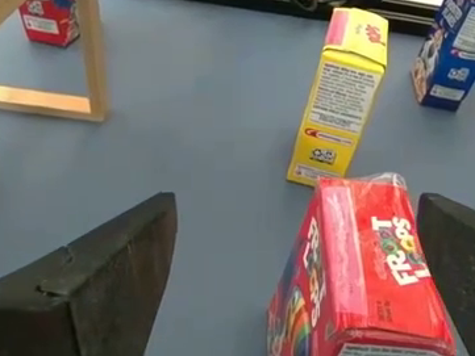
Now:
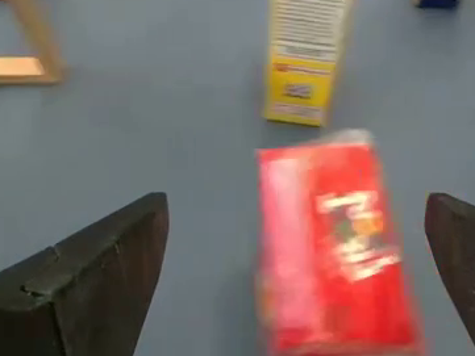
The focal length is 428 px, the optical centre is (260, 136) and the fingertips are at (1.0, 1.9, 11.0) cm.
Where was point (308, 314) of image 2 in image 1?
[361, 306]
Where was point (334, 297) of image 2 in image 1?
[385, 294]
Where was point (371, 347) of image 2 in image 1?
[412, 339]
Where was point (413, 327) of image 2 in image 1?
[446, 328]
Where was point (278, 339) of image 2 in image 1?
[332, 326]
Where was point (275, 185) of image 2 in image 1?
[331, 205]
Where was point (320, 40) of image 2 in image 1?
[350, 112]
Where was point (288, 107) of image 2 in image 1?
[310, 170]
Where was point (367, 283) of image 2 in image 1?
[410, 287]
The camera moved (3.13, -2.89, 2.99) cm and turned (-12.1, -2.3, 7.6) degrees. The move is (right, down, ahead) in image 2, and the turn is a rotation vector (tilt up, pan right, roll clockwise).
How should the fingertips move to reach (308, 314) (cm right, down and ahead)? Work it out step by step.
Same point in image 1: (361, 306)
Lens distortion: small
Without the rotation = (361, 306) rotated by (12.1, 2.3, -7.6) degrees = (388, 195)
Parallax in y = 195 - 314 = -119 px
Pixels from centre = 195 - 136 = 59 px
Depth = (focal length · move down - pixels from centre · move ahead) / parallax = (428 · (-2.89) - 59 · 2.99) / (-119) = (-1236.92 - 176.41) / (-119) = -1413.33 / (-119) = 11.9 cm
Right of the camera = (x - centre x) · depth / focal length = (308 - 260) · 11.9 / 428 = 1.3 cm
Down from the camera = (y - centre y) · depth / focal length = (314 - 136) · 11.9 / 428 = 4.9 cm
From the fingertips = (right, down, depth) - fingertips = (1.3, 4.9, 11.9) - (1.0, 1.9, 11.0) = (0.3, 3.0, 0.9) cm
Between the fingers? no
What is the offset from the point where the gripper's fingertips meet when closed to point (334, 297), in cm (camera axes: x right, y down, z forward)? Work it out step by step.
Same point in image 1: (385, 294)
Lens distortion: small
Without the rotation = (385, 294) rotated by (12.1, 2.3, -7.6) degrees = (411, 181)
Parallax in y = 181 - 297 = -116 px
Pixels from centre = 181 - 136 = 45 px
Depth = (focal length · move down - pixels from centre · move ahead) / parallax = (428 · (-2.89) - 45 · 2.99) / (-116) = (-1236.92 - 134.55) / (-116) = -1371.47 / (-116) = 11.8 cm
Right of the camera = (x - centre x) · depth / focal length = (334 - 260) · 11.8 / 428 = 2.0 cm
Down from the camera = (y - centre y) · depth / focal length = (297 - 136) · 11.8 / 428 = 4.4 cm
From the fingertips = (right, down, depth) - fingertips = (2.0, 4.4, 11.8) - (1.0, 1.9, 11.0) = (1.0, 2.5, 0.8) cm
Between the fingers? no
